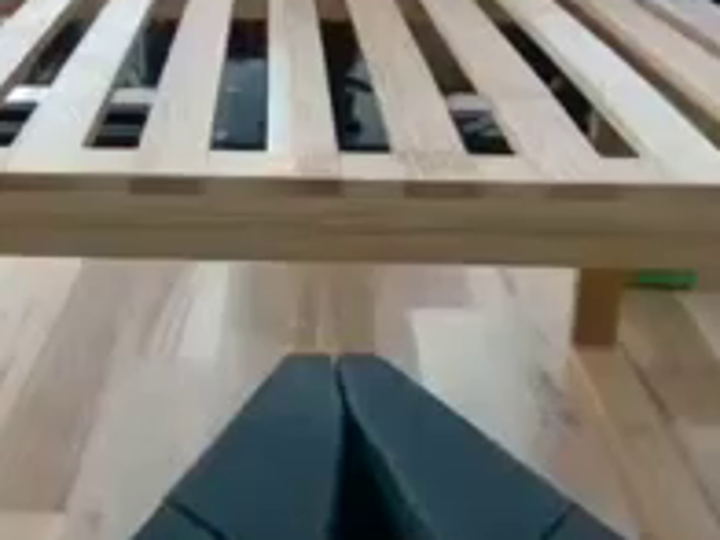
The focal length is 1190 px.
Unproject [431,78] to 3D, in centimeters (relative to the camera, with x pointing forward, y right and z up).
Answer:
(27.9, 1.6, 4.5)

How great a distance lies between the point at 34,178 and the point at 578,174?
9.9 cm

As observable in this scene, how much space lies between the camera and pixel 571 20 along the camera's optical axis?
0.343 meters

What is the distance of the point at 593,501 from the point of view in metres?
0.436

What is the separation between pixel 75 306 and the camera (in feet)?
1.832

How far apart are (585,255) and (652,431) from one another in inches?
11.12

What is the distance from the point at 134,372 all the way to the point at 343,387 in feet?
1.376

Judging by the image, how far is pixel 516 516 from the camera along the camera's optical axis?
0.075 m

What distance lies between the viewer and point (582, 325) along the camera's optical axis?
0.556 meters

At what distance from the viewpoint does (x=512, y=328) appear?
562 mm

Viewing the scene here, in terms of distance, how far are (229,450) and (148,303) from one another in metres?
0.493

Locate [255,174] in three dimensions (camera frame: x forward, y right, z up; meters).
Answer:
(0.215, -0.020, 0.018)

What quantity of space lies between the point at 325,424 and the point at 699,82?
21.3cm

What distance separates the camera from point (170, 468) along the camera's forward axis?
439mm

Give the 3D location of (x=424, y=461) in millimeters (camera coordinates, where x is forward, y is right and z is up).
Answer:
(83, 4, -13)

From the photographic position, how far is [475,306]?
582 mm

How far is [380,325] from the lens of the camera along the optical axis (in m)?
0.559
